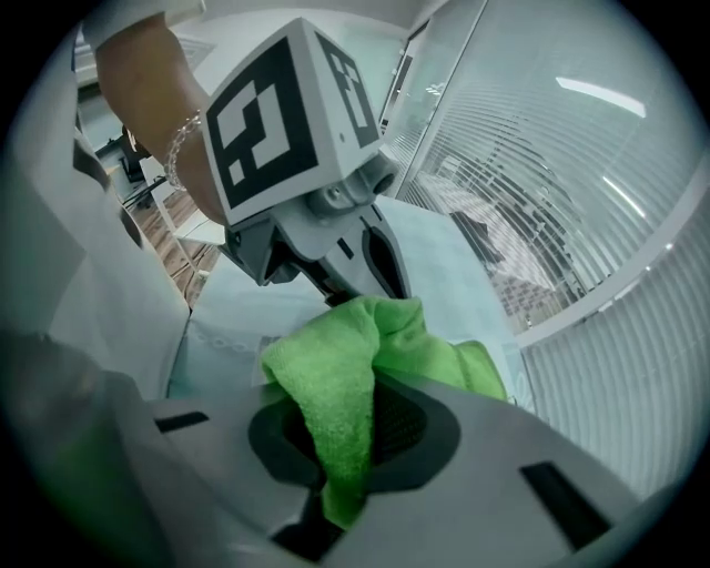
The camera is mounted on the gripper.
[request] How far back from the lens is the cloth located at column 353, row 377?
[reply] I'd say 8 centimeters.
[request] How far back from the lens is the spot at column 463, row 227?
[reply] I'd say 55 centimeters.
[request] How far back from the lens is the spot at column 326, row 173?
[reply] I'd say 4 centimeters.
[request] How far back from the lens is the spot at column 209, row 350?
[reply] I'd say 15 centimeters.
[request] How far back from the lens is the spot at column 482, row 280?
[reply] I'd say 38 centimeters.
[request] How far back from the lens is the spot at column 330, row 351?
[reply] I'd say 9 centimeters.
